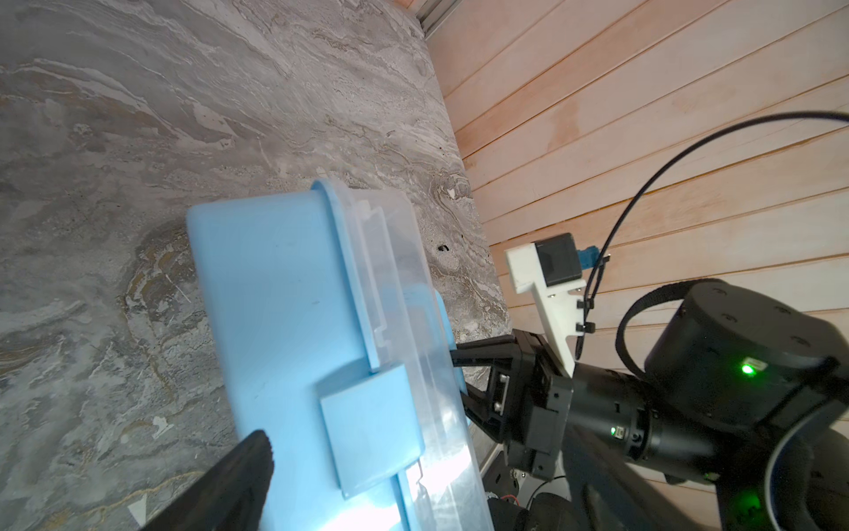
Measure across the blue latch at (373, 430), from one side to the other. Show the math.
Real size ≈ 4.7 cm
Edges: (330, 441), (418, 419)
Size in pixels = sqrt((418 - 330)^2 + (441 - 419)^2) = 91 px
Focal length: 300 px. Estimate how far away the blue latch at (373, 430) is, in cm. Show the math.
Distance = focal length * real size / size in pixels = 300 * 4.7 / 91 = 15.5 cm
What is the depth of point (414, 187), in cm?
46.5
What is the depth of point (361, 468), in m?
0.153
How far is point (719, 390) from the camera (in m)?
0.160
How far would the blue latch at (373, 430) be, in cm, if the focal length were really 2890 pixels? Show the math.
Distance = focal length * real size / size in pixels = 2890 * 4.7 / 91 = 149.3 cm
